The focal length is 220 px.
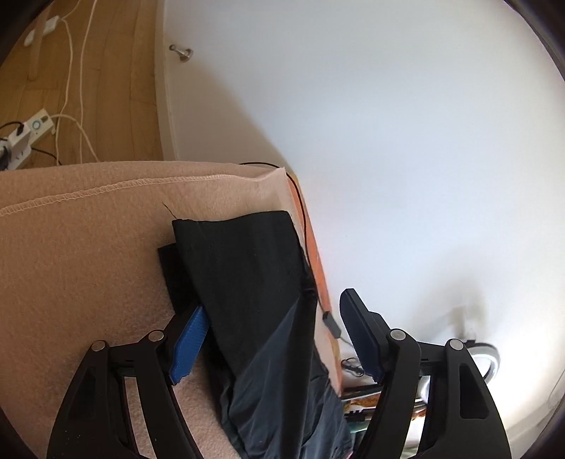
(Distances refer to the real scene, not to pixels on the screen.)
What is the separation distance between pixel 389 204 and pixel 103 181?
0.43 metres

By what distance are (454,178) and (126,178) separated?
0.50 meters

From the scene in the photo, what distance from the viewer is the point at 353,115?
1.179 ft

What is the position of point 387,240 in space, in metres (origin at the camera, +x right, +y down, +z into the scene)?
(0.223, 0.014, 0.393)

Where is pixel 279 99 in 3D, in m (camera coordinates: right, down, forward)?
(0.006, -0.290, 0.397)

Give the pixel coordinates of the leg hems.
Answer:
(247, 268)

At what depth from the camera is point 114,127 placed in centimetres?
36.3

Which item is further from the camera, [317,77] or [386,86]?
[317,77]

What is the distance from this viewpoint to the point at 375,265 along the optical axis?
16.16 inches

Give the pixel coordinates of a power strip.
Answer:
(28, 136)

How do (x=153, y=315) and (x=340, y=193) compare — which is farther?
(x=340, y=193)

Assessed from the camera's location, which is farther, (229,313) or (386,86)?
(386,86)

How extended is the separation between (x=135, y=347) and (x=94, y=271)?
33 mm

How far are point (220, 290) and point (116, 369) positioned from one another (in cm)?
7.1

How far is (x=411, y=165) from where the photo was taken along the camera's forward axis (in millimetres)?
343

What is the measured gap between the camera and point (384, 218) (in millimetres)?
386

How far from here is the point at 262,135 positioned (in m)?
0.43

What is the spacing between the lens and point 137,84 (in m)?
0.42

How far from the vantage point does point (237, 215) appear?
6.81 inches
